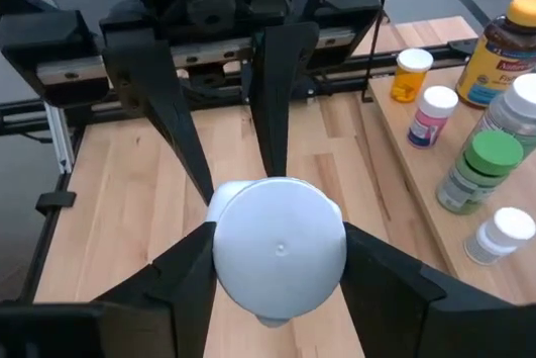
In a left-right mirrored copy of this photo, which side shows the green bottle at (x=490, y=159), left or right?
Left
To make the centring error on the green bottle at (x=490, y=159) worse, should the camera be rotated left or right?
Left
